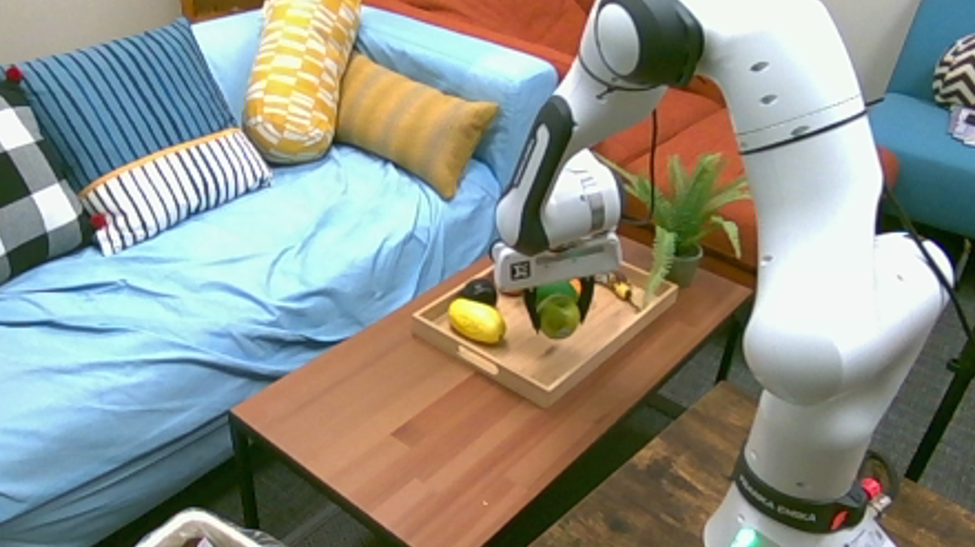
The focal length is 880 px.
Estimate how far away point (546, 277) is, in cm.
137.8
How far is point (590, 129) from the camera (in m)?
1.041
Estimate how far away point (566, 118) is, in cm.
104.3
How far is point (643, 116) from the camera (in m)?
1.041
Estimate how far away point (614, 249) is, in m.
1.360
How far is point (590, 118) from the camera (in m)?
1.034
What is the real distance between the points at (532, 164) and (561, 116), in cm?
8.7
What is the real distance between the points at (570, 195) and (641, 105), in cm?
19.0
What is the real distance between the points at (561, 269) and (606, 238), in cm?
8.3
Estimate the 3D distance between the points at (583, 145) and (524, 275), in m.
0.345
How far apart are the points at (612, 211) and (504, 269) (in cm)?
21.5
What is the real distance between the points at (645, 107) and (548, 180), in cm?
14.7
